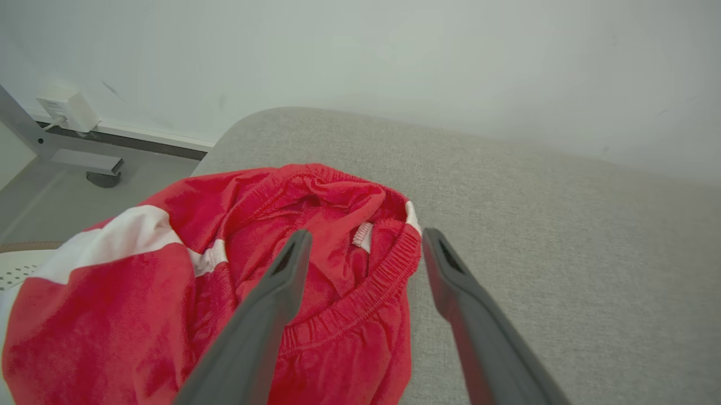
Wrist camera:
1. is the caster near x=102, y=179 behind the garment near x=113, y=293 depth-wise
Yep
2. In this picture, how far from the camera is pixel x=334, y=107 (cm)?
I'd estimate 51.2 centimeters.
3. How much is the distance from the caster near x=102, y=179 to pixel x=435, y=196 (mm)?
About 769 millimeters, straight-line.
